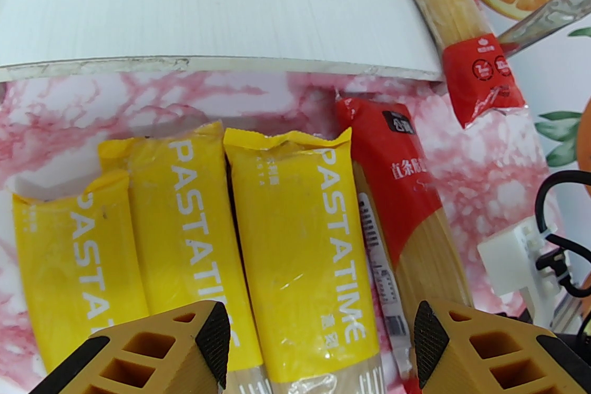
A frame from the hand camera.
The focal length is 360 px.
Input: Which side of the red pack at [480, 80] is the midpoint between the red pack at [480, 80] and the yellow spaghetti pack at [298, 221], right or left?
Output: left
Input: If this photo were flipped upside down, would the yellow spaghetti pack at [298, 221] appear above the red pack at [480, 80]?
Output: yes
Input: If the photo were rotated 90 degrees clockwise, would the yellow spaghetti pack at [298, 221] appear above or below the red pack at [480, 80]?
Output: above
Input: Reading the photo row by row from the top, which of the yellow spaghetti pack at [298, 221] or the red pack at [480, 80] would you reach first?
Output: the red pack
